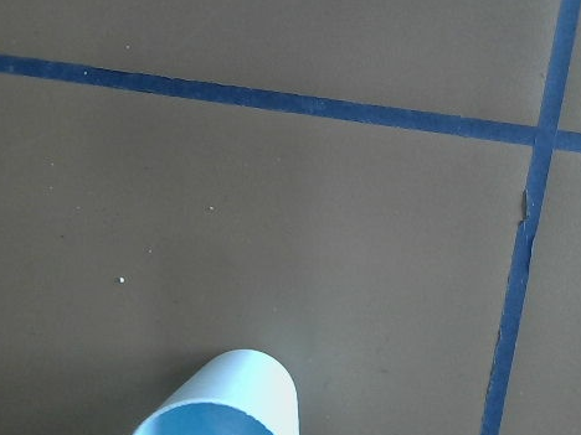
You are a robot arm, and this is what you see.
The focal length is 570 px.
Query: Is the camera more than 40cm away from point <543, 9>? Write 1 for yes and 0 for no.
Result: 0
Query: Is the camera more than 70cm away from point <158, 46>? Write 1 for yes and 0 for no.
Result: 0
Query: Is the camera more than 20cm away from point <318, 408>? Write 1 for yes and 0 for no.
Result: 1
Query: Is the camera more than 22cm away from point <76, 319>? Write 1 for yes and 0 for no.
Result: 1
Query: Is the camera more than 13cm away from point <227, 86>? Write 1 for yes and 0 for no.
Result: 1
